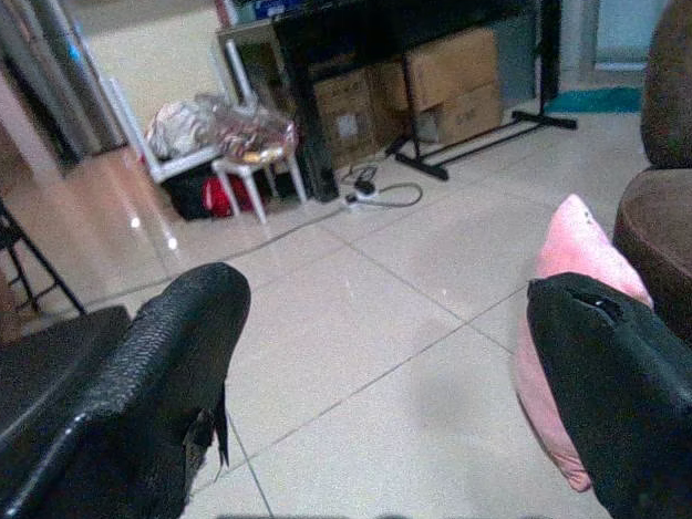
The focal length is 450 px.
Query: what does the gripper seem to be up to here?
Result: it looks like it may be about to pick the pillow up off the floor.
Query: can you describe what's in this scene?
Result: it's an indoor room with a shiny tiled floor, seen between two dark gripper fingers. a pink pillow is on the floor at the right next to a brown padded seat. toward the back there are cardboard boxes under a dark table, a white stool piled with bags, and a power strip with cables on the floor.
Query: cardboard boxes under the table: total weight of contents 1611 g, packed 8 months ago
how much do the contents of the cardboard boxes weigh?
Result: the contents of the boxes weigh 1611 g in total.
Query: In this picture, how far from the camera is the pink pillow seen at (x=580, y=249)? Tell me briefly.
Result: The camera is 0.619m from the pink pillow seen at (x=580, y=249).
